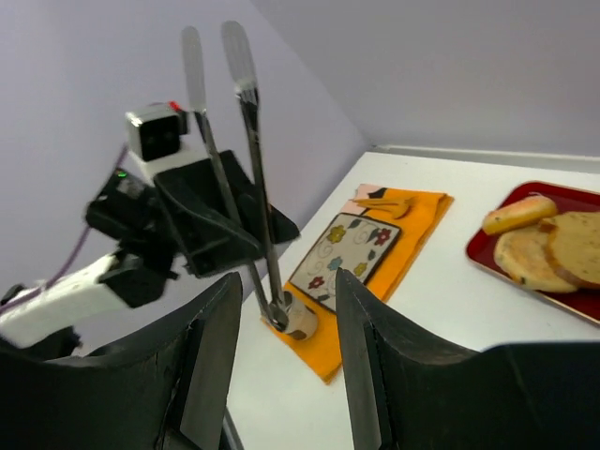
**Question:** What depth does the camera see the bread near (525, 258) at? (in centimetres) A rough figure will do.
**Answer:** 47 centimetres, roughly.

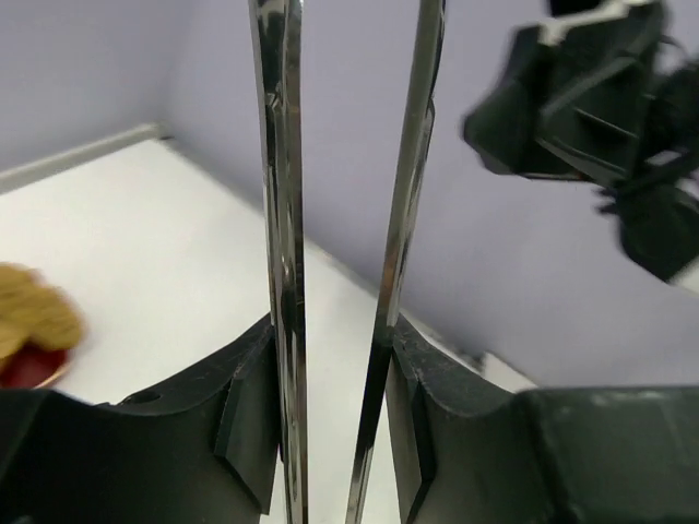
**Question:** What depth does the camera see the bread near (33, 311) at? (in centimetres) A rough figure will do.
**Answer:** 39 centimetres, roughly.

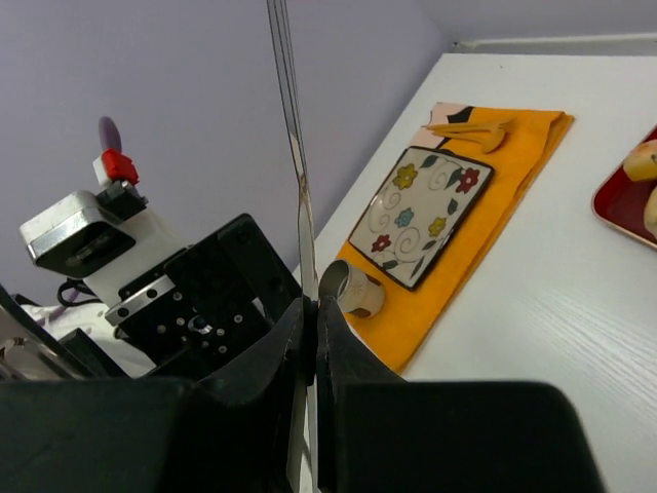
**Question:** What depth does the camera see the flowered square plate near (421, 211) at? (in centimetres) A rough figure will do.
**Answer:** 64 centimetres, roughly.

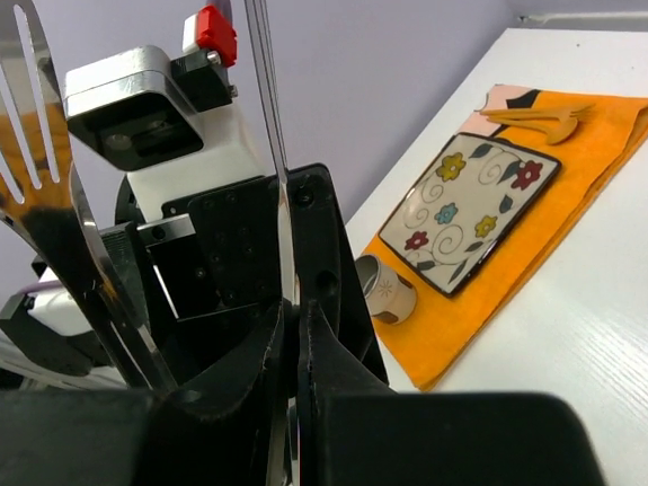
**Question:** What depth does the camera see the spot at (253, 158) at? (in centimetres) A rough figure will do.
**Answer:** 19 centimetres, roughly.

